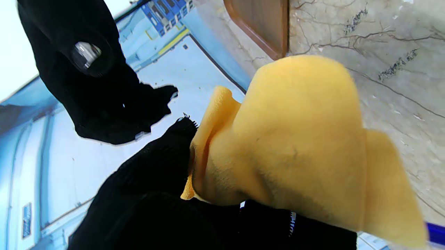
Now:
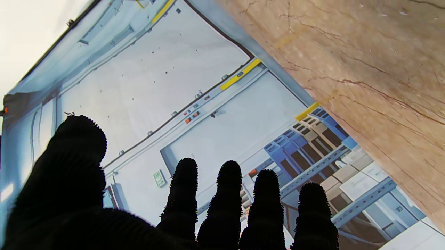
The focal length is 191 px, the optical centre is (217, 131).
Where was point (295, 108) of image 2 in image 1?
hidden
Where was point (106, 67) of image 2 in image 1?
hidden
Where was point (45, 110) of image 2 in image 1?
[34, 127]
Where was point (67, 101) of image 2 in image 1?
[58, 123]
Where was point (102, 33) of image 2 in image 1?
hidden
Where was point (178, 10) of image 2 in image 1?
[185, 46]
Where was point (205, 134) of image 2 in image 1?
hidden
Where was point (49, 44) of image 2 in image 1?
hidden
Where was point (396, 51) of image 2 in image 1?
[403, 144]
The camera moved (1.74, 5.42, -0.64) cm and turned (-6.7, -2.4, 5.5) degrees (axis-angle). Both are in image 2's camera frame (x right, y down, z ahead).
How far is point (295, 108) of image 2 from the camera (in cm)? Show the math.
In image 1: hidden, so can't triangulate
Estimated depth ≈ 48.2 cm
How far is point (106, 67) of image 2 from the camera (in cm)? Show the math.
In image 1: hidden, so can't triangulate
Estimated depth ≈ 80.2 cm
